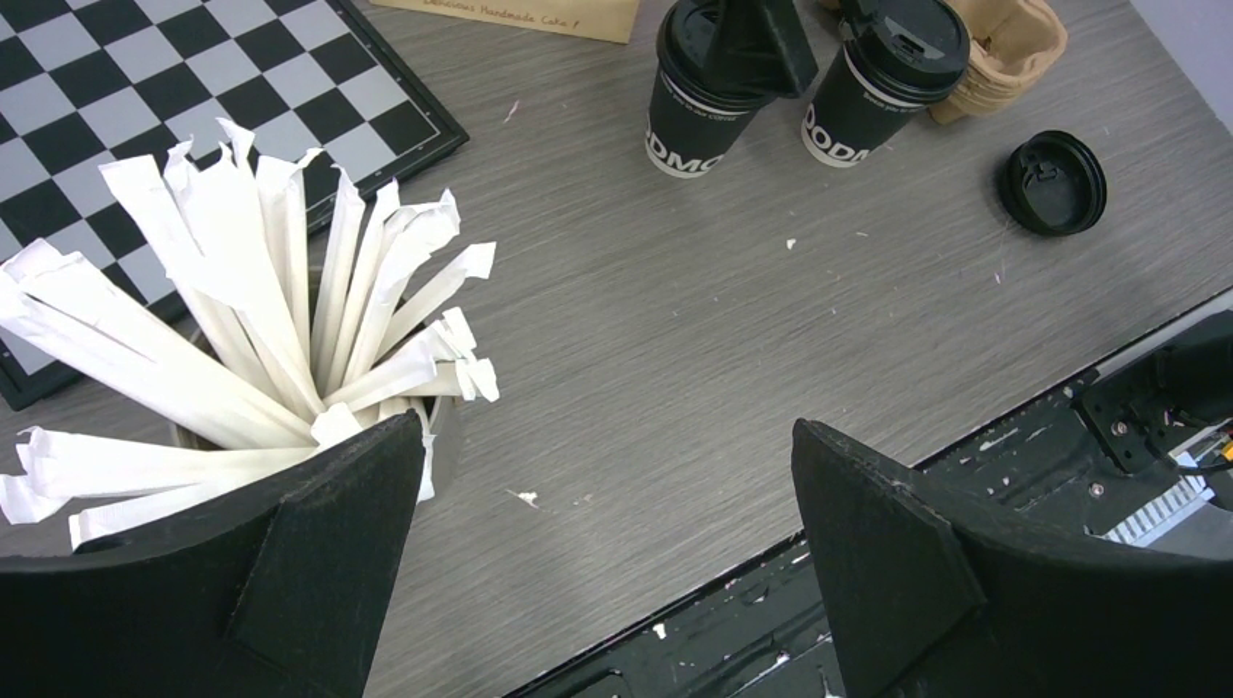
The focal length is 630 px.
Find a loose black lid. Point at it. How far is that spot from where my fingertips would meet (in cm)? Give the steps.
Where the fingertips would meet: pixel (605, 428), depth ≈ 14.9 cm
Loose black lid: pixel (1053, 181), depth ≈ 54.3 cm
Forward = object depth - fingertip depth = 54.3 - 14.9 = 39.4 cm
Right of the fingertips ≈ 38.5 cm
Down from the fingertips ≈ -16.8 cm
Total distance = √(forward² + right² + down²) = √(39.4² + 38.5² + (-16.8)²) = 57.6 cm
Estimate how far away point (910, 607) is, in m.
0.091
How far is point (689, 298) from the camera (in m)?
0.467
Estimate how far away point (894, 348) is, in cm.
48.6
